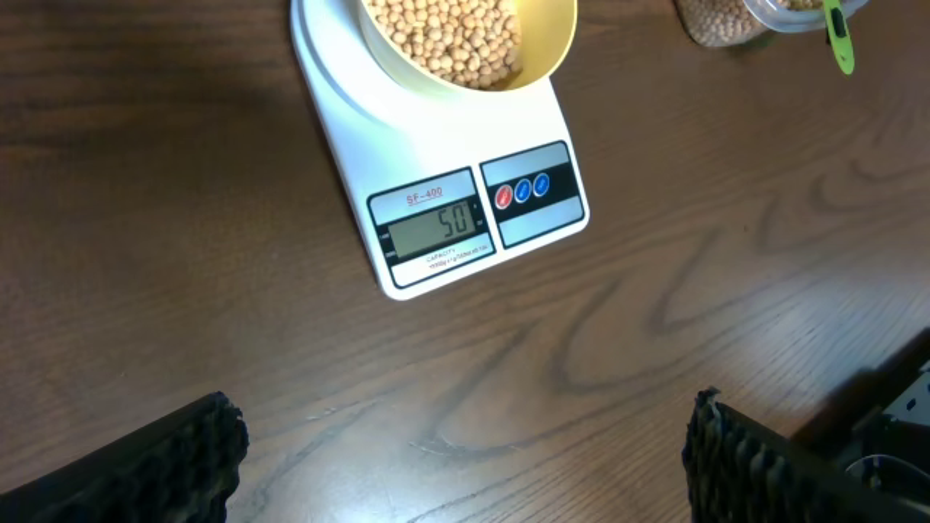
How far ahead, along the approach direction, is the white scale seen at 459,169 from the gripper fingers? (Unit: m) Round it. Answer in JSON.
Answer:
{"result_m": 0.21}
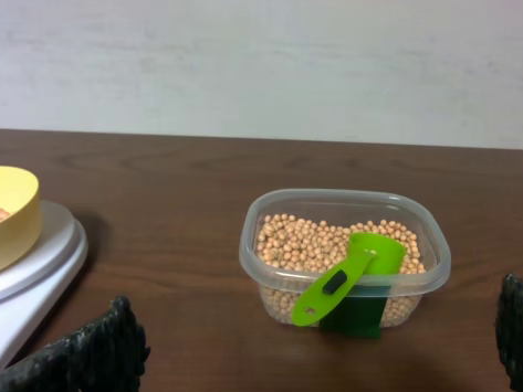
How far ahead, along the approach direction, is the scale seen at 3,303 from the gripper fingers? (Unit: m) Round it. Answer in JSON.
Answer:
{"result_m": 0.14}
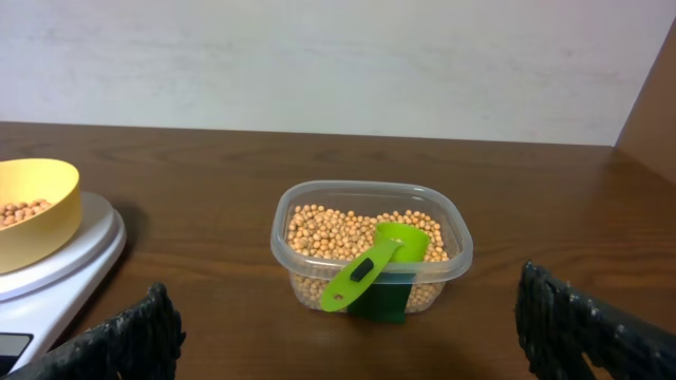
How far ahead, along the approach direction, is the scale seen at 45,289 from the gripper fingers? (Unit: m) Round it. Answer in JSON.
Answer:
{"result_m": 0.14}
